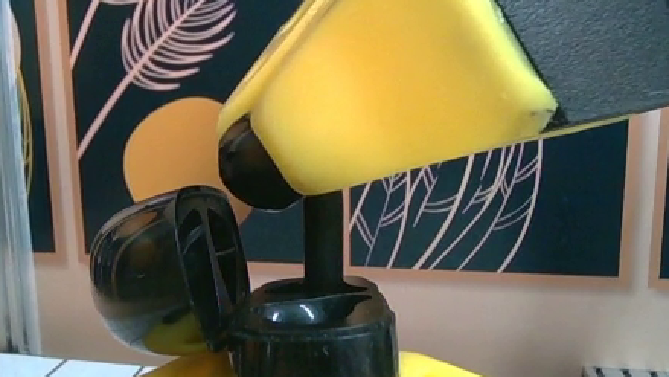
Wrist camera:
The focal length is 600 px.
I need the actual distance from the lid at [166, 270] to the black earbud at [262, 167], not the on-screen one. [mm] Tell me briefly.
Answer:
Close to 21 millimetres.
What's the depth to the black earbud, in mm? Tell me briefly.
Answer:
Close to 86 millimetres.
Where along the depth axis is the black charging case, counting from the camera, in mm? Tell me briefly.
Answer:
The black charging case sits about 64 millimetres away.
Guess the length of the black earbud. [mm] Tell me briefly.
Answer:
14 millimetres, roughly.
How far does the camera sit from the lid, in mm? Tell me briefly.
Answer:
About 73 millimetres.
